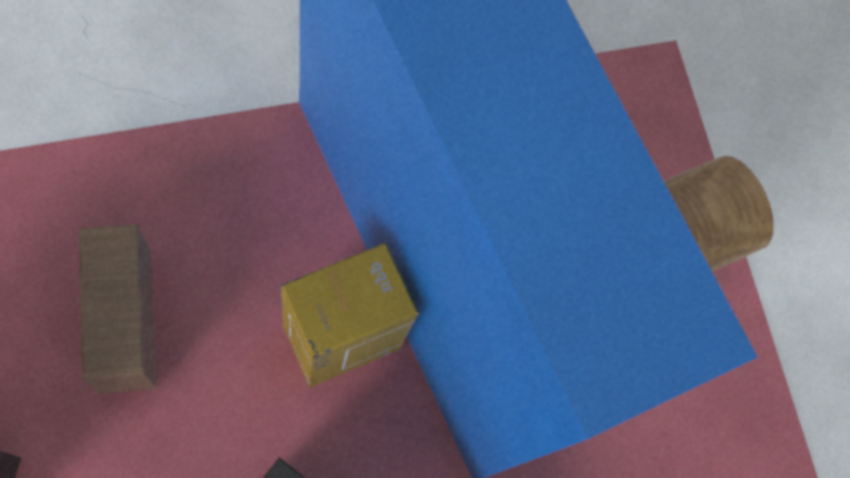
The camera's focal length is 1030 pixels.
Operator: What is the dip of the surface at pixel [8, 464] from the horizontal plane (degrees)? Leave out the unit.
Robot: 90
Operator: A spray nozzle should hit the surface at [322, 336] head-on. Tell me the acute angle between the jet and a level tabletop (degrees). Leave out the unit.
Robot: 90
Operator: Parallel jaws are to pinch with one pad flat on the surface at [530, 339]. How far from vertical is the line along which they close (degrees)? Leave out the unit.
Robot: 89
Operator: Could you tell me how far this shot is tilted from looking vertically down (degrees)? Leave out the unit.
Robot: 18
